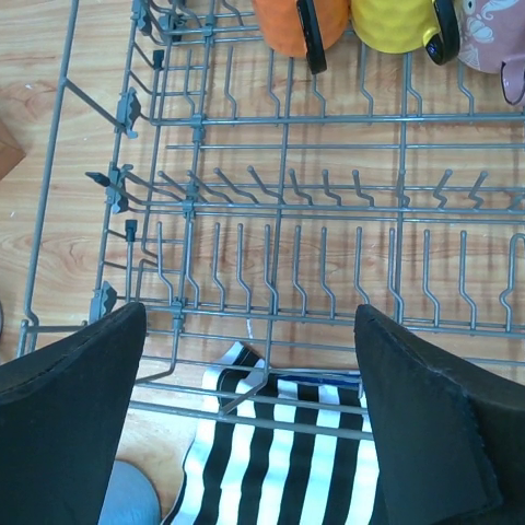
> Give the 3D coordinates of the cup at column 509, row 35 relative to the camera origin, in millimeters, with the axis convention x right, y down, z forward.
(182, -168, 316)
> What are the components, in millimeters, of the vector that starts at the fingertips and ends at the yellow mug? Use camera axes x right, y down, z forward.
(111, -213, 201)
